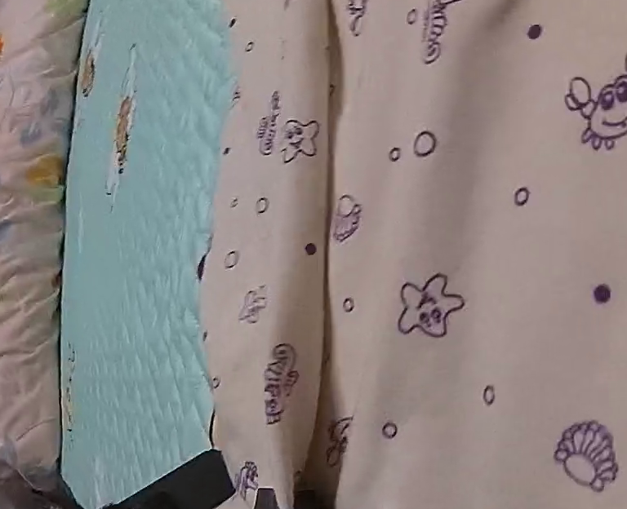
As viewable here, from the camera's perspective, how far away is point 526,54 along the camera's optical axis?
8.8 centimetres

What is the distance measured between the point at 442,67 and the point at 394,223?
0.107 feet

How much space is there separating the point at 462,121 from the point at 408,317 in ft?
0.12

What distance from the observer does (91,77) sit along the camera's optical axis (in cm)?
78.5

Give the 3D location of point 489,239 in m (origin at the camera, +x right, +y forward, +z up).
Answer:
(0.028, 0.094, 0.003)

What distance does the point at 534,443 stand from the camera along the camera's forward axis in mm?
82

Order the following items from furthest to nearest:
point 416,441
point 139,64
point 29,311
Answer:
point 29,311, point 139,64, point 416,441

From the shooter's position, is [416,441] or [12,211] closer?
[416,441]

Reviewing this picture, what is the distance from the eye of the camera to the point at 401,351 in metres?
0.11

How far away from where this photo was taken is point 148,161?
15.49 inches

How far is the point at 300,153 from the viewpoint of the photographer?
0.15 meters

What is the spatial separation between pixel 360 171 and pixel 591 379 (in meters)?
0.08

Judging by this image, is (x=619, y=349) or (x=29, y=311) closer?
(x=619, y=349)

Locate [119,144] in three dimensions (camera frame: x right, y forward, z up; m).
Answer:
(-0.170, 0.517, 0.101)

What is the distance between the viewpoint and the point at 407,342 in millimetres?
112

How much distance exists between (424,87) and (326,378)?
68 mm

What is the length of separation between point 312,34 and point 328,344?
8.6cm

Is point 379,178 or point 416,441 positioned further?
point 379,178

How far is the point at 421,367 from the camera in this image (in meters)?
0.11

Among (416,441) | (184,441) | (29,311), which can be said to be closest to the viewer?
(416,441)

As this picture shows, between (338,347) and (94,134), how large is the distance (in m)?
0.62

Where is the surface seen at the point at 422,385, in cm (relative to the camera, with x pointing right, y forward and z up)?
(1.9, 10.5, -2.3)

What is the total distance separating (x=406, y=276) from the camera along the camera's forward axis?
0.375 feet
